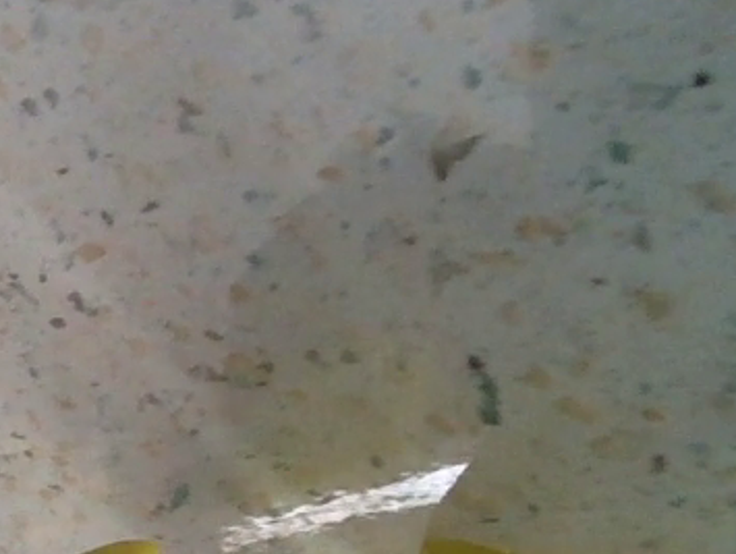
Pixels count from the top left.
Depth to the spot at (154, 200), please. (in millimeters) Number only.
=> 85
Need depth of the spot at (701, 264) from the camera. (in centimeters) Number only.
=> 7.3
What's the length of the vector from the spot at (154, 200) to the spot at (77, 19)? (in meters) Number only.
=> 0.020
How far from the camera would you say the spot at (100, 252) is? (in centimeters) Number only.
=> 8.9
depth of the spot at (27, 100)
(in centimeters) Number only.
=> 8.4
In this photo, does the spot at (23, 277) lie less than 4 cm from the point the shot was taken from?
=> Nope
